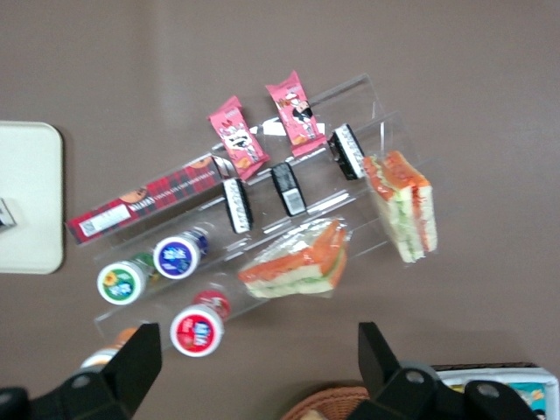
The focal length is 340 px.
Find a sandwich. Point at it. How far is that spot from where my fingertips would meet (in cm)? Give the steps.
Where the fingertips would meet: pixel (262, 326), depth ≈ 15.5 cm
Sandwich: pixel (403, 199), depth ≈ 34.7 cm
Ahead = object depth - fingertip depth = 34.7 - 15.5 = 19.2 cm
Right of the fingertips ≈ 13.3 cm
Down from the fingertips ≈ -6.5 cm
Distance = √(ahead² + right² + down²) = √(19.2² + 13.3² + (-6.5)²) = 24.2 cm
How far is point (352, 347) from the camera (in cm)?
61.0
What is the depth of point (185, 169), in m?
0.480
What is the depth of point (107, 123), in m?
0.586
